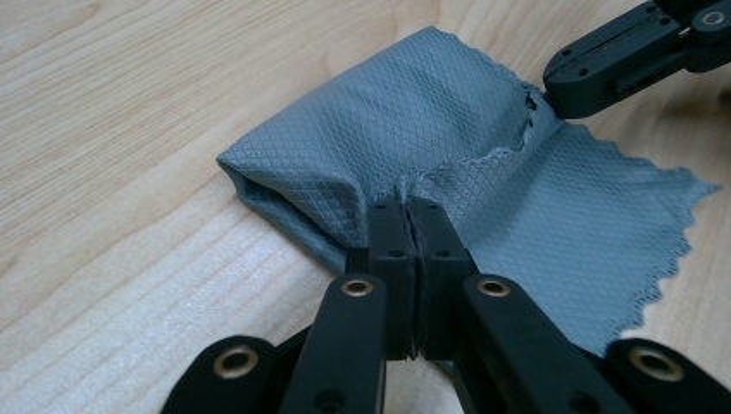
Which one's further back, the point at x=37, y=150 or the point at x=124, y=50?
The point at x=124, y=50.
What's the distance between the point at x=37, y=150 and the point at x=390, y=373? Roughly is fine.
About 14 centimetres.
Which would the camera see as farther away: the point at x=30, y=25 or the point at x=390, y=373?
The point at x=30, y=25.
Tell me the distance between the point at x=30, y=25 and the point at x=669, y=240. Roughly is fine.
About 28 centimetres.
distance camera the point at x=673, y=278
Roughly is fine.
About 13 centimetres.
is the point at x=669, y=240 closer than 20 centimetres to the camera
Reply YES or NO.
YES.
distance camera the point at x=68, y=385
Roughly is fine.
About 10 centimetres.
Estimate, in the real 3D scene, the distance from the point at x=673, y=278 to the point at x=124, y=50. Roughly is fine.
About 23 centimetres.
